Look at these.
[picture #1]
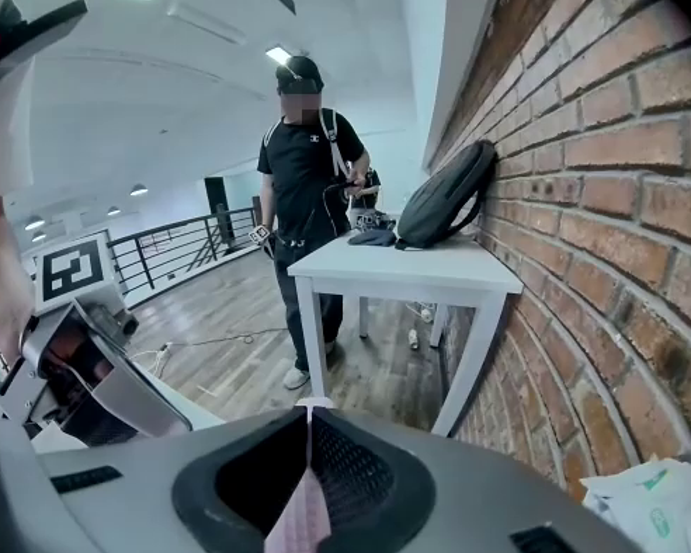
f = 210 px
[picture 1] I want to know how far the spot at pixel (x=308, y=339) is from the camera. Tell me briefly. Depth: 68.1 cm.
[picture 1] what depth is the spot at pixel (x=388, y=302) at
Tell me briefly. About 200.7 cm.
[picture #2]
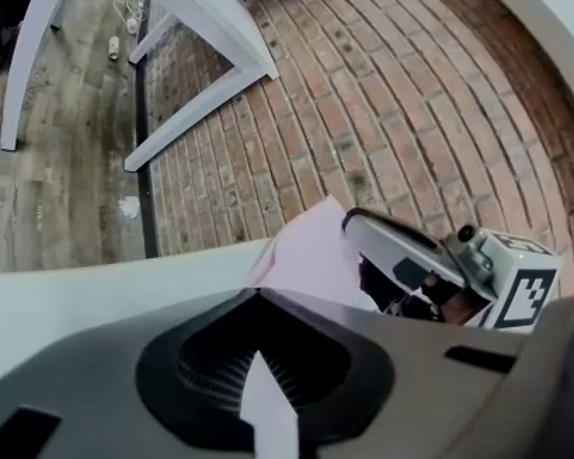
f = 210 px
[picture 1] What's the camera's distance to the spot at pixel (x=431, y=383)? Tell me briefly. Roughly 107.6 cm.
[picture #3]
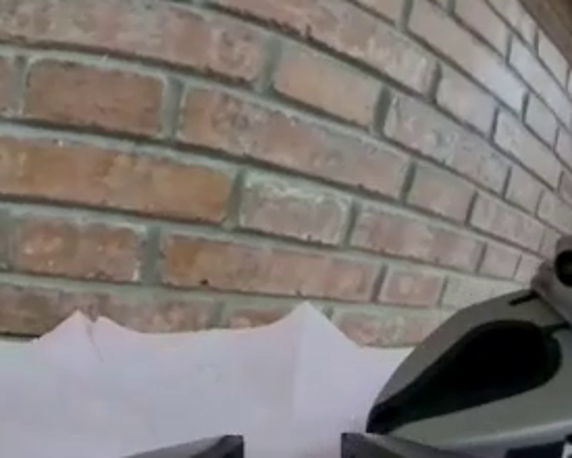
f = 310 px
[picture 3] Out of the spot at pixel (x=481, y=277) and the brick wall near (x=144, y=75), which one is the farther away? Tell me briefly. The spot at pixel (x=481, y=277) sits farther back.
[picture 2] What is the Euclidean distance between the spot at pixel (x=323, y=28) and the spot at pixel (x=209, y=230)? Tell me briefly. Best guess: 69.0 cm.
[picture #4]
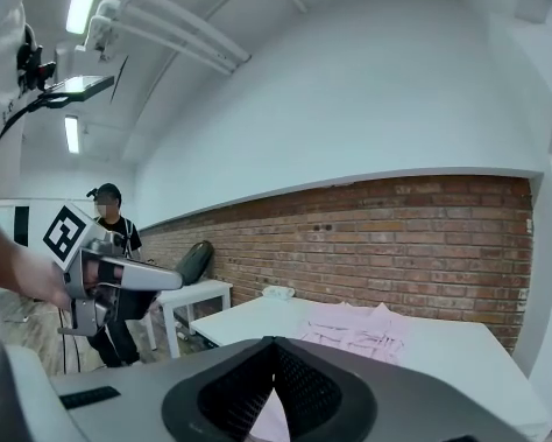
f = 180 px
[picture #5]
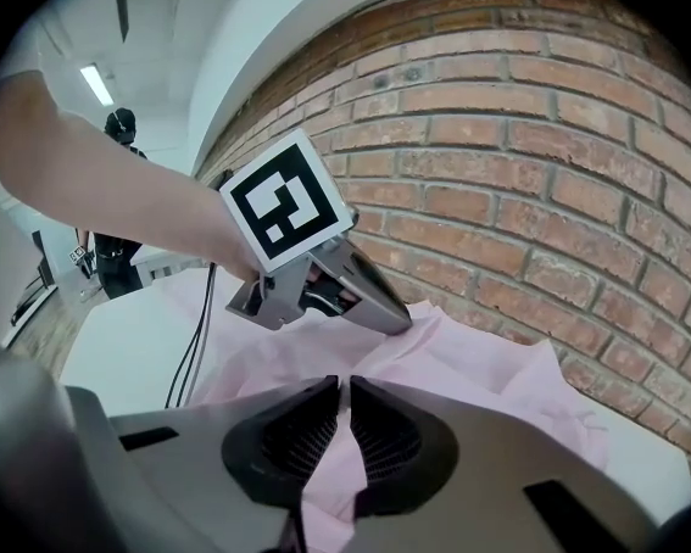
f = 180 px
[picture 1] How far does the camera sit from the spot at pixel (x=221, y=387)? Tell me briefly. About 105.7 cm from the camera.
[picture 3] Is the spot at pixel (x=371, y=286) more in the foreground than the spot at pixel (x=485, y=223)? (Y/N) Y
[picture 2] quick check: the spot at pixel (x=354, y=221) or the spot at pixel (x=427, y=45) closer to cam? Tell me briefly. The closer one is the spot at pixel (x=354, y=221).
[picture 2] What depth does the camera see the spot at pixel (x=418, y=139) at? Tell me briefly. 39.0 cm or so.
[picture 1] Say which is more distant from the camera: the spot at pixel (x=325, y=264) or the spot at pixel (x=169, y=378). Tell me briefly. It's the spot at pixel (x=169, y=378).
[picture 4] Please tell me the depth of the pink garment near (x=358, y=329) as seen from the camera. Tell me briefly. Somewhere near 54.6 cm.
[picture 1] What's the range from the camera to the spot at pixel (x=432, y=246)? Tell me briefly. The spot at pixel (x=432, y=246) sits about 72.8 cm away.
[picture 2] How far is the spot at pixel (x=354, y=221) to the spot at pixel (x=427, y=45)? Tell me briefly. Approximately 53.7 cm.
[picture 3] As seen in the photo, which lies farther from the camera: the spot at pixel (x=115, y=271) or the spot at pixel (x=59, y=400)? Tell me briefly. The spot at pixel (x=115, y=271) is more distant.
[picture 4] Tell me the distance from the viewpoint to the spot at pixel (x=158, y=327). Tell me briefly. Around 178.9 cm.
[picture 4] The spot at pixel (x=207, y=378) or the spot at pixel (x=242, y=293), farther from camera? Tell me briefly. The spot at pixel (x=242, y=293) lies farther out.
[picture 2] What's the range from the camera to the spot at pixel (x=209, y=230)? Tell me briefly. About 61.7 cm from the camera.
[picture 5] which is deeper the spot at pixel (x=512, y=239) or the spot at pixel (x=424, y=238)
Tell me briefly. The spot at pixel (x=424, y=238) is further.
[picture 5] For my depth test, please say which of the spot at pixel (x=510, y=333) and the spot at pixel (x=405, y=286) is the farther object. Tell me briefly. Probably the spot at pixel (x=405, y=286).
